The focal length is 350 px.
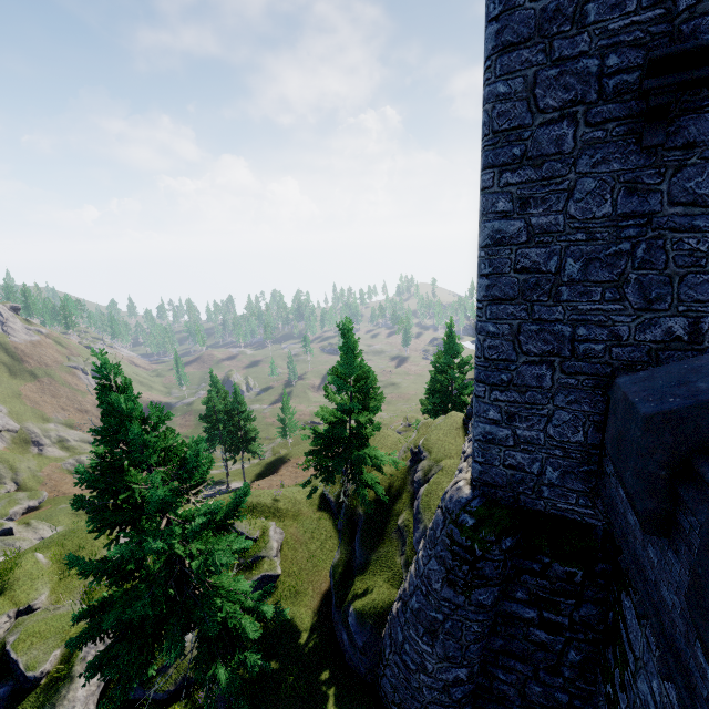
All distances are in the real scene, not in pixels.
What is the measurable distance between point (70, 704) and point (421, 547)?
12.3 metres

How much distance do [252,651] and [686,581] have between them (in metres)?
9.90

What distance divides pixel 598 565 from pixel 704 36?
34.8ft

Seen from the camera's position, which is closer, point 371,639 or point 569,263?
point 569,263

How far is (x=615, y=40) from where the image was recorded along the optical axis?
247 inches

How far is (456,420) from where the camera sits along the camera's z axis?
2014 cm

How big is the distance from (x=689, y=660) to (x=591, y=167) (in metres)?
7.74

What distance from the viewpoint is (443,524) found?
10.0m

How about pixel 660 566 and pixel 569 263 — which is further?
pixel 569 263

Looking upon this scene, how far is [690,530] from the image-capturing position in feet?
14.0

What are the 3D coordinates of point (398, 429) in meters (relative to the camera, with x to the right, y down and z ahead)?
(6.21, 10.61, 50.28)

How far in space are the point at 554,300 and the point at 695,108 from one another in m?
3.76

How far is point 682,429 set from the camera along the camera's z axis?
4.37m

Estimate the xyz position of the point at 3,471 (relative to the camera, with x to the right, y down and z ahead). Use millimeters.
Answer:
(-53224, 17741, 53812)

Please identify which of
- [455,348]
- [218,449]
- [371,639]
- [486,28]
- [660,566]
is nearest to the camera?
[660,566]

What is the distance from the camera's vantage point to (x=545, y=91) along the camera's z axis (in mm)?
6883

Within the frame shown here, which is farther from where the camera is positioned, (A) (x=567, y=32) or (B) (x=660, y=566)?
(A) (x=567, y=32)

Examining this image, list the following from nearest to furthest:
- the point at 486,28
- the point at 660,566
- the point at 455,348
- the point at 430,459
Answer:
the point at 660,566 < the point at 486,28 < the point at 430,459 < the point at 455,348

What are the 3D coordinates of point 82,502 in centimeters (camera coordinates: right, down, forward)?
(-674, 367, 879)

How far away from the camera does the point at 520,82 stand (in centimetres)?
703

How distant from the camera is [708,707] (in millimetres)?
3777

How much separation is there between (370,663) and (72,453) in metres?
74.4

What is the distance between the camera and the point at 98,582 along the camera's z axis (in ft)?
29.1
